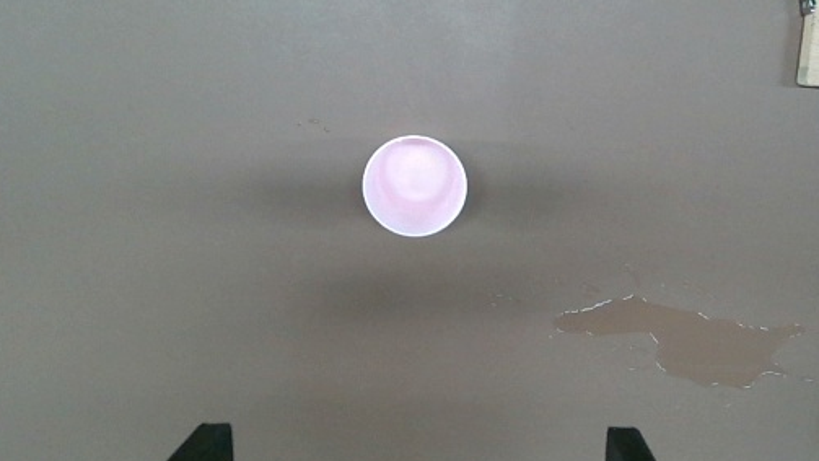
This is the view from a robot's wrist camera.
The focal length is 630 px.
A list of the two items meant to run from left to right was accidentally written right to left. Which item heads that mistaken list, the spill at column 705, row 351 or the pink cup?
the spill

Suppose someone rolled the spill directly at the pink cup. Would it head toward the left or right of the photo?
left

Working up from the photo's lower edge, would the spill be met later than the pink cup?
no

